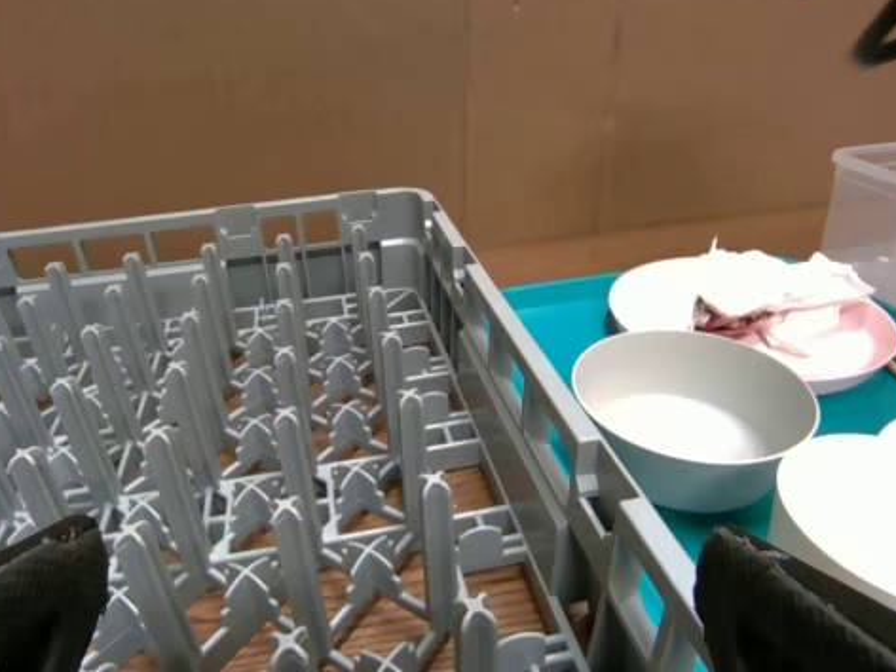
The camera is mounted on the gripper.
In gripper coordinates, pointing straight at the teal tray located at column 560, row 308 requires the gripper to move down.
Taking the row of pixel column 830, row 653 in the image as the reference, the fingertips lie above it.
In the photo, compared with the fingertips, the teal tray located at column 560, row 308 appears higher.
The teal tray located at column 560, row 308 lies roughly 436 mm from the fingertips.
